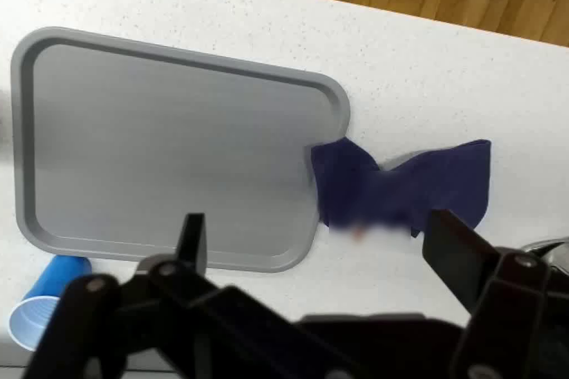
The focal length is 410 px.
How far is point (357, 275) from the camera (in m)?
0.67
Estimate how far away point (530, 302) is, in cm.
9.1
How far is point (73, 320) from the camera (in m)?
0.10
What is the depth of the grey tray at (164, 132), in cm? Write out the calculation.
True span ~ 40.0 cm
Opposite edges: (13, 132), (314, 186)
Apparent span = sqrt((314 - 13)**2 + (186 - 132)**2) = 306 px
Depth = focal length * true span / apparent span = 410 * 40.0 / 306 = 53.6 cm
